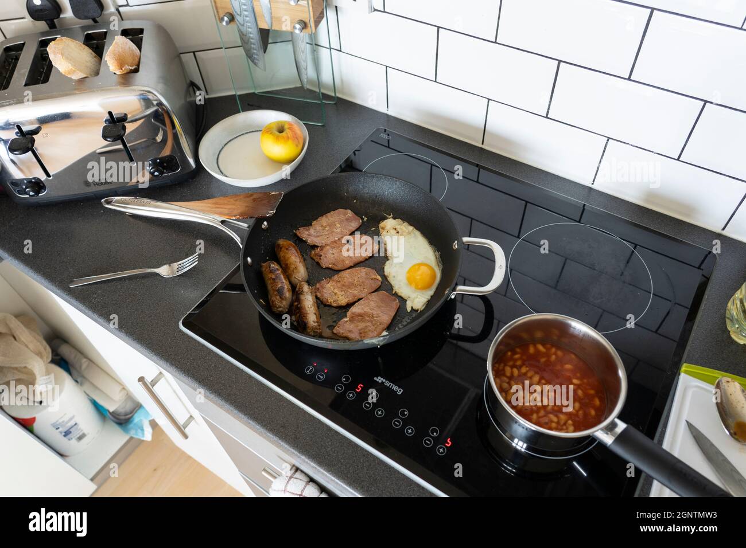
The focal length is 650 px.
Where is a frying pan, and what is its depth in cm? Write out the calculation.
Location: (370, 211)
Edges: (243, 245), (500, 249)
Apparent size = √((500 − 243)² + (249 − 245)²) = 257 px
True size ≈ 36.8 cm
Depth = focal length × true size ÷ apparent size = 650 × 36.8 ÷ 257 = 93.1 cm
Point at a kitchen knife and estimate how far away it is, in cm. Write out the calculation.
Location: (300, 52)
Edges: (298, 20), (303, 89)
Apparent size = √((303 − 298)² + (89 − 20)²) = 69 px
True size ≈ 11.4 cm
Depth = focal length × true size ÷ apparent size = 650 × 11.4 ÷ 69 = 107.4 cm
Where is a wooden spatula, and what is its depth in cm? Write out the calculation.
Location: (239, 204)
Edges: (170, 203), (279, 203)
Apparent size = 279 − 170 = 109 px
True size ≈ 15.7 cm
Depth = focal length × true size ÷ apparent size = 650 × 15.7 ÷ 109 = 93.6 cm
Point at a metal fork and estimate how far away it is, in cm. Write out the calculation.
Location: (159, 270)
Edges: (70, 282), (195, 263)
Apparent size = √((195 − 70)² + (282 − 263)²) = 126 px
True size ≈ 17.7 cm
Depth = focal length × true size ÷ apparent size = 650 × 17.7 ÷ 126 = 91.3 cm
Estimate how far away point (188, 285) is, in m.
0.904
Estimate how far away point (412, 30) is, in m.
0.970
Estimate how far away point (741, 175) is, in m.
0.828
